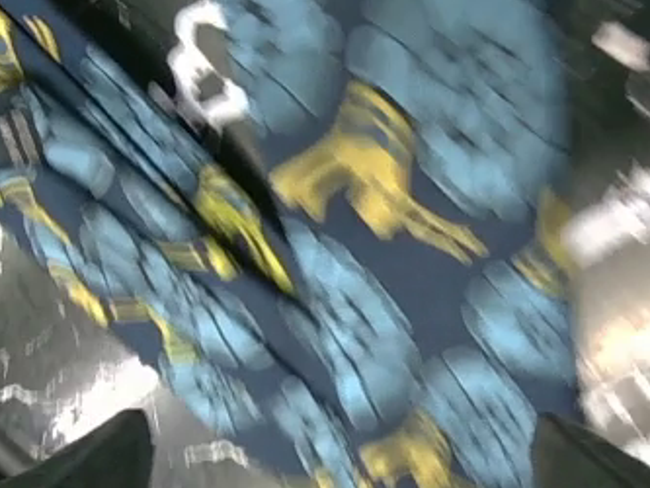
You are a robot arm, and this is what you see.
Input: does pixel 365,406 exceed 99 millimeters in distance from the camera
Output: yes
Input: Is pixel 325,239 further back in the scene than pixel 237,444?
Output: no
Input: Can you tell if pixel 410,213 is more than 300 millimeters away from the camera?
Output: no
Input: Please compute the straight-line distance between pixel 18,442 and pixel 325,239. Tell me briefly.
Output: 171 millimeters or so.
Input: Please compute the straight-line distance between pixel 365,406 and pixel 254,69. Tell me briefly.
Output: Just about 100 millimeters.
Input: Now find how far pixel 114,125 is from pixel 237,444. Tell me briefly.
Output: Roughly 110 millimeters.
Input: Depth estimate for pixel 114,125, please. Tell me briefly.
Output: About 217 millimeters.
Input: Which is the closer of the two, pixel 18,442 or pixel 254,69? Tell me briefly.
Output: pixel 254,69
